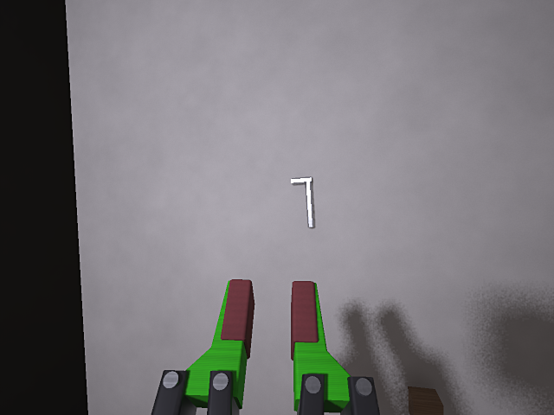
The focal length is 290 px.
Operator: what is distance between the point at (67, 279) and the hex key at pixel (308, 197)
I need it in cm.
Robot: 56.2 centimetres.
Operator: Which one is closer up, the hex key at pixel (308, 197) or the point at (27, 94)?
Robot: The hex key at pixel (308, 197).
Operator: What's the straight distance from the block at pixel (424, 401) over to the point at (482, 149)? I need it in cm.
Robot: 21.2 centimetres.
